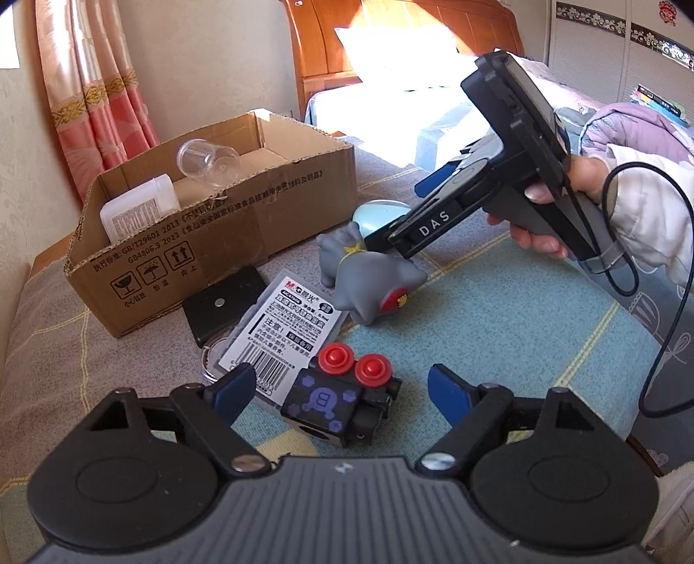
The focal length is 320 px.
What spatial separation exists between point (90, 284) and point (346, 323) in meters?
0.191

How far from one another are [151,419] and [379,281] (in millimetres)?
147

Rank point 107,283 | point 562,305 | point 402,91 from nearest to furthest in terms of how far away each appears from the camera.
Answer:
point 107,283 < point 562,305 < point 402,91

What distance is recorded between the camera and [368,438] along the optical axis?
152mm

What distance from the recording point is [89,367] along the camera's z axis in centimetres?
20.0

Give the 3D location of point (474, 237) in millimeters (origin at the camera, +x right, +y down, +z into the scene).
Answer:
(123, -50, 280)

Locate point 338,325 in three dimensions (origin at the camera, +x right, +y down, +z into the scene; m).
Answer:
(-0.002, 0.022, 0.211)

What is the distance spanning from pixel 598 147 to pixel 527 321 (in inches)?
23.82

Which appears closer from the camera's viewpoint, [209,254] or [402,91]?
[209,254]

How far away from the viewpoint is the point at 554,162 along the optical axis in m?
0.137

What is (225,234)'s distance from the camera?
0.232m

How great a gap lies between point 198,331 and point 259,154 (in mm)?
303

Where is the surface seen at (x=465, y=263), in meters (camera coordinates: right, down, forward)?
(0.103, -0.024, 0.257)

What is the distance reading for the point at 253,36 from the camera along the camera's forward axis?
1044 millimetres

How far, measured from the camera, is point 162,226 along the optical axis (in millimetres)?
196

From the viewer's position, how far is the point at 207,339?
21.3 cm

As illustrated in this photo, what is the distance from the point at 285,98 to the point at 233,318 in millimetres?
1460

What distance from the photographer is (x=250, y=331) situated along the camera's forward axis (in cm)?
18.8

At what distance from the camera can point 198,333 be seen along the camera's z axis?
215mm

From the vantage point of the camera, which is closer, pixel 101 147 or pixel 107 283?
pixel 107 283

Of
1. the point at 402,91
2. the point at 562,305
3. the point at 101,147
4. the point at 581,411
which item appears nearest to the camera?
the point at 581,411

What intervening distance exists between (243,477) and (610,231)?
0.259m

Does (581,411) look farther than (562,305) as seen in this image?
No
